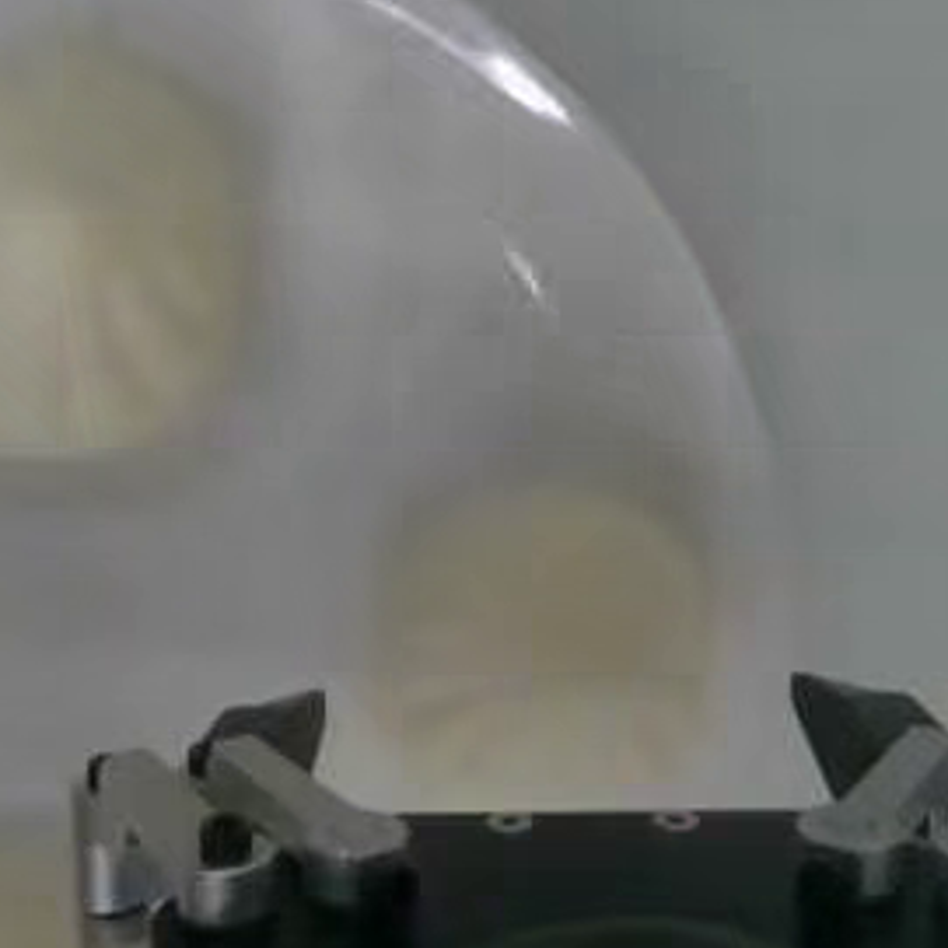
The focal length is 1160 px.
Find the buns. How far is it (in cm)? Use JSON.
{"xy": [54, 250], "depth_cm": 24.8}
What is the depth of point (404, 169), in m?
0.271
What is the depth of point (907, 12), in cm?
33.9
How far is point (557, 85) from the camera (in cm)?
29.2
